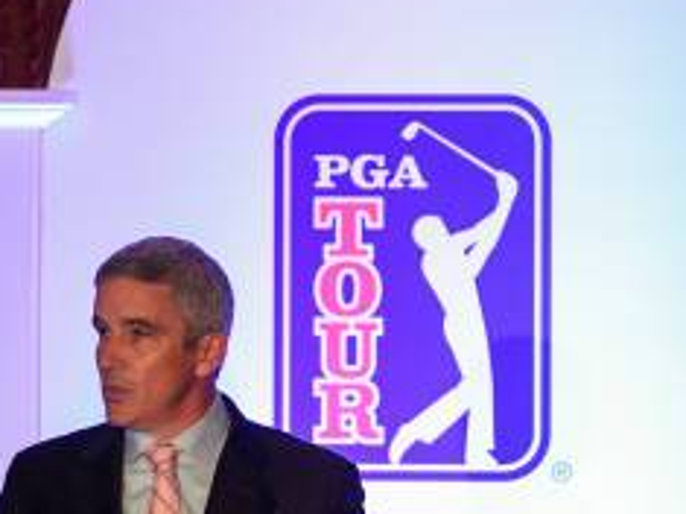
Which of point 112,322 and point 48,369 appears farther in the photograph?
point 48,369

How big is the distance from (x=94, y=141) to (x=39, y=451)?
135 cm

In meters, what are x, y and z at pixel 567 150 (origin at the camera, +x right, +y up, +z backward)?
(0.42, 0.20, -5.00)

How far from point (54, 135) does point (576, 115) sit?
3.24 feet

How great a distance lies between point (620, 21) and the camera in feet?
16.4

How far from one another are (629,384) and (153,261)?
4.60 ft

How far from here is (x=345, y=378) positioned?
5009 mm

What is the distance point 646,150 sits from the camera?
196 inches

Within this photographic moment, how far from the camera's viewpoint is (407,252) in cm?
501

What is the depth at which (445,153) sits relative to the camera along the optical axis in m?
5.01

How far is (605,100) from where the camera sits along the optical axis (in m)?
5.00

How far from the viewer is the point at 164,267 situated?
12.6 feet

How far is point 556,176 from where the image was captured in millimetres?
5001

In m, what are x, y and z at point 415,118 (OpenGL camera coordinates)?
(0.14, 0.26, -5.02)

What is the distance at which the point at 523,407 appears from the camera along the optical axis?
4979 millimetres

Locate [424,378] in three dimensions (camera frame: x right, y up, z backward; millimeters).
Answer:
(152, -226, -4990)

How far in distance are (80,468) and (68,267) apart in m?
1.35

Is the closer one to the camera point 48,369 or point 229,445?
point 229,445

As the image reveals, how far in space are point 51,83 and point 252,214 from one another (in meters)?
0.46

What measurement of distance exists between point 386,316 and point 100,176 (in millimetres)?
603

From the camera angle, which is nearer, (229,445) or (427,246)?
(229,445)
